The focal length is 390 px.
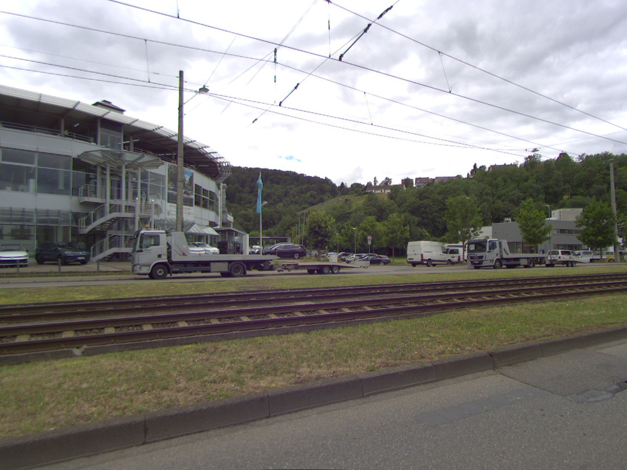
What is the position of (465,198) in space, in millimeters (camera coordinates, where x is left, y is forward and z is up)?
(-15824, 40709, 3615)

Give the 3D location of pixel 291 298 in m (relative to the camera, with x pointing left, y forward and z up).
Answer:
(0.62, 10.85, -1.73)

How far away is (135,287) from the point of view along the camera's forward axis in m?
12.1

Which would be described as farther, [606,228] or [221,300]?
[606,228]

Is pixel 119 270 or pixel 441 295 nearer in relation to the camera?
pixel 441 295

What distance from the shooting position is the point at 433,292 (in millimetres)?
11340

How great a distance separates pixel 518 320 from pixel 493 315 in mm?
669

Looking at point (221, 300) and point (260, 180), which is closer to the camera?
point (221, 300)

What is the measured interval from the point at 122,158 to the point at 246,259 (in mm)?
16576

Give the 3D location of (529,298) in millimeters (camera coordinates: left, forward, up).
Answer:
(-5392, 9782, -1537)

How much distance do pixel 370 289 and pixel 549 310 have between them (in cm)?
523

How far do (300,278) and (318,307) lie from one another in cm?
595

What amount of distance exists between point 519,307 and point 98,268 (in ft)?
77.2

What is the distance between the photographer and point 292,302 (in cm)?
909

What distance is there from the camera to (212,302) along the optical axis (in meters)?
9.79

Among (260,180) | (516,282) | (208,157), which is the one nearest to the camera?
(516,282)

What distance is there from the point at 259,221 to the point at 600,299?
23.0 m

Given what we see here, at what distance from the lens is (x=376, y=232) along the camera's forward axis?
190ft

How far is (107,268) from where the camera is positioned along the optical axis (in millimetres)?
24055

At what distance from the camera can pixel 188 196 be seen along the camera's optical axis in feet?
140

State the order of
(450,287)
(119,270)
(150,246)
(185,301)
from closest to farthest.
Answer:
(185,301) < (450,287) < (150,246) < (119,270)

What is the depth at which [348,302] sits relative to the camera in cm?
989

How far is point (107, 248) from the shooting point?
29747 millimetres
